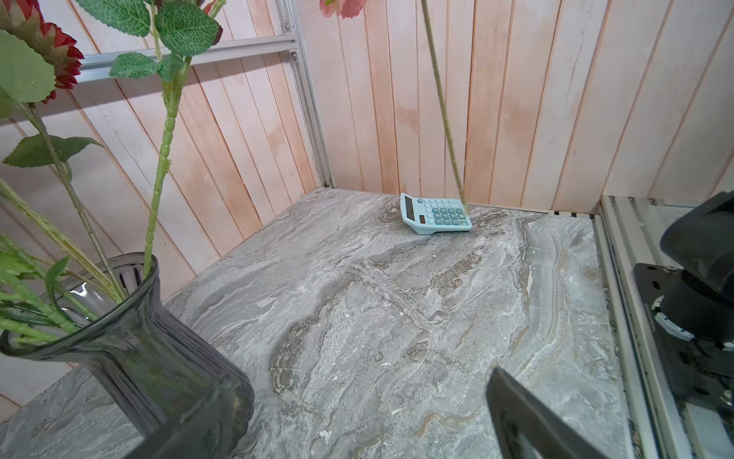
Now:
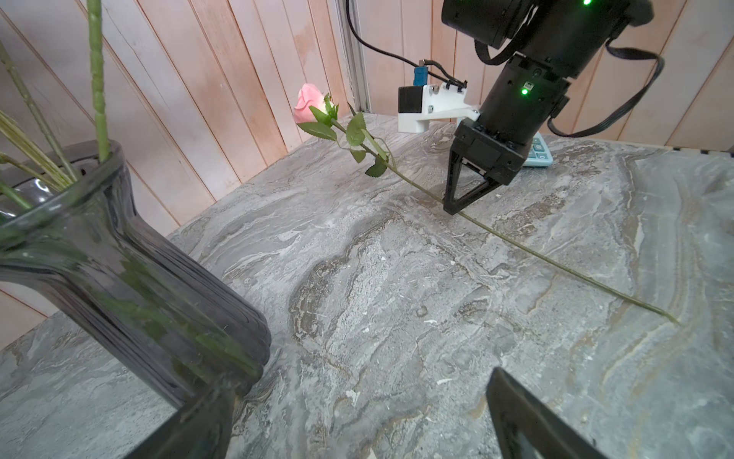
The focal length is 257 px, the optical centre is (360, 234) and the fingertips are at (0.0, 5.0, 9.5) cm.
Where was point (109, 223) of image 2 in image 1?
[148, 312]
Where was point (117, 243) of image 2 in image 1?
[151, 326]
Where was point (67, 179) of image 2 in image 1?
[109, 281]
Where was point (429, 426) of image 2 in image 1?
[386, 449]
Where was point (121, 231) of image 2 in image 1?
[153, 318]
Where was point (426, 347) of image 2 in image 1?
[383, 385]
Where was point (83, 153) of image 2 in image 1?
[123, 262]
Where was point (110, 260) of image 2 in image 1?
[147, 339]
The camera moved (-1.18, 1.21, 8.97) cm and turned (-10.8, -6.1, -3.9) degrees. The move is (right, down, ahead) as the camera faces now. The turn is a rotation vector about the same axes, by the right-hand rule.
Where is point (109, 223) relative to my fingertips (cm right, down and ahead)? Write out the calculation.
Match in image 1: (148, 312)
Lens distortion: small
Without the rotation = (148, 312) rotated by (10.8, 6.1, 3.9) degrees = (193, 246)
Shift in x = 193 - 109 = 84 px
Pixels from centre = 193 - 360 = -167 px
Depth = (focal length * move right - pixels from centre * move ahead) / shift = (257 * (-1.18) - (-167) * 8.97) / 84 = (-303.26 - (-1497.99)) / 84 = 1194.73 / 84 = 14.2 cm
Right of the camera = (x - centre x) * depth / focal length = (109 - 360) * 14.2 / 257 = -13.9 cm
Down from the camera = (y - centre y) * depth / focal length = (223 - 234) * 14.2 / 257 = -0.6 cm
From the fingertips = (right, down, depth) - fingertips = (-13.9, -0.6, 14.2) - (0.0, 5.0, 9.5) = (-13.9, -5.6, 4.7) cm
Would the fingertips close on that exact spot? no
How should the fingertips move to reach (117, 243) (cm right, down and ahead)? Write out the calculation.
Match in image 1: (151, 326)
Lens distortion: small
Without the rotation = (151, 326) rotated by (10.8, 6.1, 3.9) degrees = (197, 258)
Shift in x = 197 - 117 = 80 px
Pixels from centre = 197 - 360 = -163 px
Depth = (focal length * move right - pixels from centre * move ahead) / shift = (257 * (-1.18) - (-163) * 8.97) / 80 = (-303.26 - (-1462.11)) / 80 = 1158.85 / 80 = 14.5 cm
Right of the camera = (x - centre x) * depth / focal length = (117 - 360) * 14.5 / 257 = -13.7 cm
Down from the camera = (y - centre y) * depth / focal length = (243 - 234) * 14.5 / 257 = 0.5 cm
From the fingertips = (right, down, depth) - fingertips = (-13.7, 0.5, 14.5) - (0.0, 5.0, 9.5) = (-13.7, -4.5, 5.0) cm
Would the fingertips close on that exact spot? no
